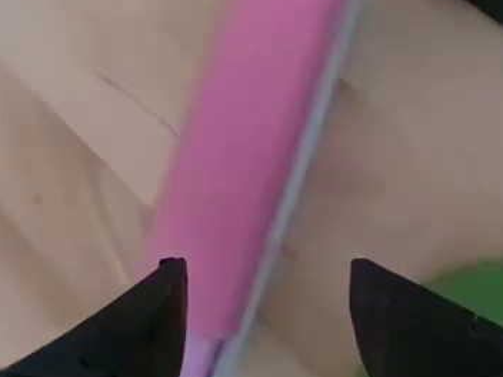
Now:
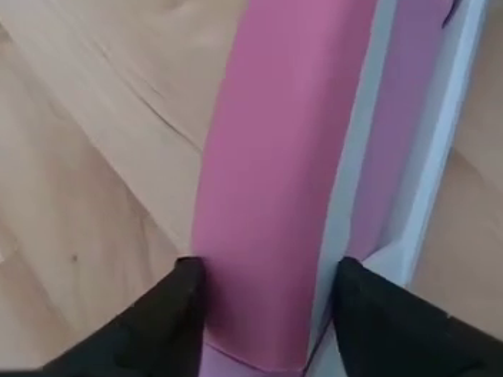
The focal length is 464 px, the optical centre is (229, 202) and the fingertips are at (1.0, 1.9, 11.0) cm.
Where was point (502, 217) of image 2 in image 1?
[386, 133]
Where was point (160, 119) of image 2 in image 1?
[100, 75]
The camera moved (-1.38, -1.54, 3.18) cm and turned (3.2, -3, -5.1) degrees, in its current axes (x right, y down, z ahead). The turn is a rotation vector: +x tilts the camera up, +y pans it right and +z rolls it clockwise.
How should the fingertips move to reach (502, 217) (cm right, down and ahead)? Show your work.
Same point in image 1: (386, 133)
Lens distortion: small
Corrected for the turn = (386, 133) rotated by (-3.2, 3, 5.1) degrees = (417, 174)
Disparity in x = 417 − 502 = -85 px
Pixels from centre = 417 − 229 = 188 px
Depth = (focal length × move right − pixels from centre × move ahead) / disparity = (464 × (-1.38) − 188 × 3.18) / (-85) = (-640.32 − 597.84) / (-85) = -1238.16 / (-85) = 14.6 cm
Right of the camera = (x − centre x) × depth / focal length = (502 − 229) × 14.6 / 464 = 8.6 cm
Down from the camera = (y − centre y) × depth / focal length = (217 − 202) × 14.6 / 464 = 0.5 cm
Offset = (right, down, depth) − fingertips = (8.6, 0.5, 14.6) − (1.0, 1.9, 11.0) = (7.6, -1.4, 3.6) cm
Would closing now pinch that exact spot? no
